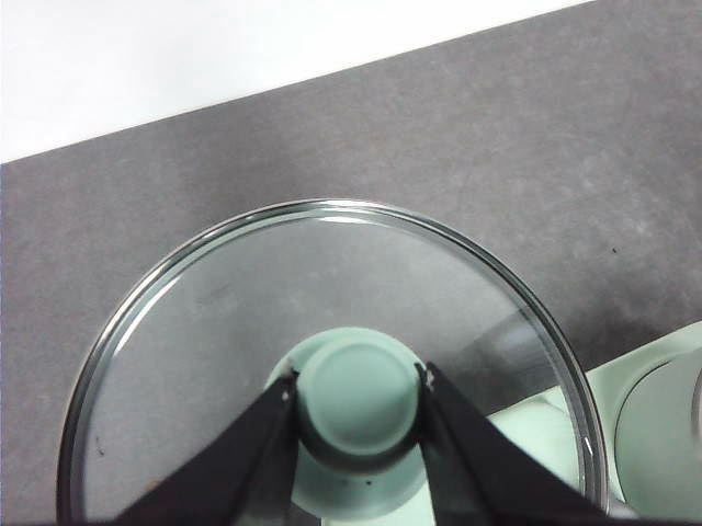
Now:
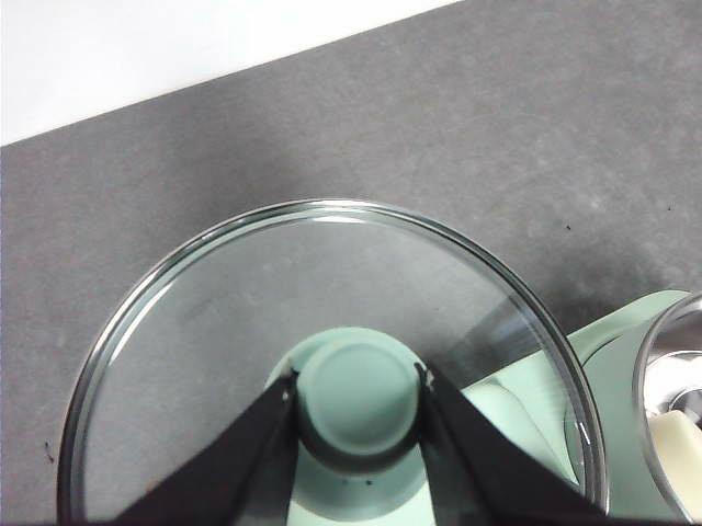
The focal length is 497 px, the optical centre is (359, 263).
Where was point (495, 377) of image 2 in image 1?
[543, 395]
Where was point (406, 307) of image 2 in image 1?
[452, 322]
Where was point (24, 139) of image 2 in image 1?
[85, 141]
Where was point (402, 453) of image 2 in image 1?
on the gripper
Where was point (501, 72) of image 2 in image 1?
[549, 94]
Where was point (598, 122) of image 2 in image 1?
[645, 147]
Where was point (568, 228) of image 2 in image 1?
[614, 251]
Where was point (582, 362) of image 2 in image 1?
[630, 386]
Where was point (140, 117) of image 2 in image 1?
[197, 125]
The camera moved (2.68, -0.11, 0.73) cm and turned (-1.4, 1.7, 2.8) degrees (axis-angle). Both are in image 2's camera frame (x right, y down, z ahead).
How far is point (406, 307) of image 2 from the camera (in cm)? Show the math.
Match in image 1: (452, 322)
Lens distortion: small
With the camera's turn undone = (452, 322) rotated by (1.4, -1.7, -2.8) degrees = (439, 305)
Disparity in x = 439 - 406 = 33 px
Pixels from centre = 439 - 359 = 80 px
Depth = (focal length * move right - pixels from centre * move ahead) / disparity = (497 * 2.68 - 80 * 0.73) / 33 = (1331.96 - 58.4) / 33 = 1273.56 / 33 = 38.6 cm
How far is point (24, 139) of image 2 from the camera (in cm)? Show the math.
Match in image 1: (85, 141)
Lens distortion: small
With the camera's turn undone = (85, 141) rotated by (1.4, -1.7, -2.8) degrees = (58, 140)
Disparity in x = 58 - 24 = 34 px
Pixels from centre = 58 - 359 = -301 px
Depth = (focal length * move right - pixels from centre * move ahead) / disparity = (497 * 2.68 - (-301) * 0.73) / 34 = (1331.96 - (-219.73)) / 34 = 1551.69 / 34 = 45.6 cm
